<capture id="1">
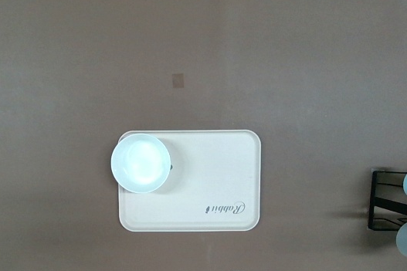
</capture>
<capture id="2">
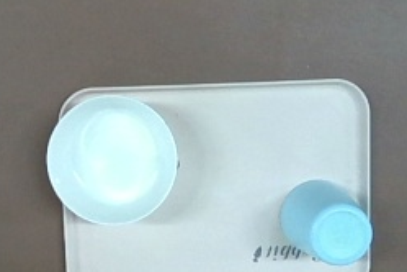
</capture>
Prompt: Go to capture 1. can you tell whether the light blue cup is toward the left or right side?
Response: left

